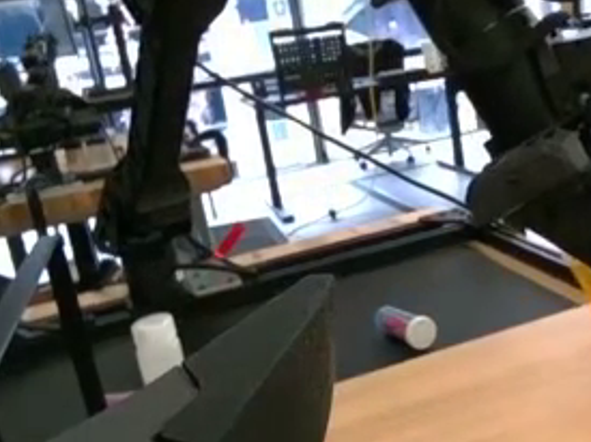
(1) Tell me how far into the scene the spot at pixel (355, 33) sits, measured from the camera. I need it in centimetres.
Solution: 356.8 cm.
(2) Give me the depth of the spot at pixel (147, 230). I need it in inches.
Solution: 28.7 in.
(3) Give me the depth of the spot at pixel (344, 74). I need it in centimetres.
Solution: 359.7 cm.
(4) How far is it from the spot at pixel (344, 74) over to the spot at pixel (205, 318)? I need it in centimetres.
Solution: 294.8 cm.
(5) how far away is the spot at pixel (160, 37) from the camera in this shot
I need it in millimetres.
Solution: 584 mm.
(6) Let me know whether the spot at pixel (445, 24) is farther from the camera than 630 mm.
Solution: No.
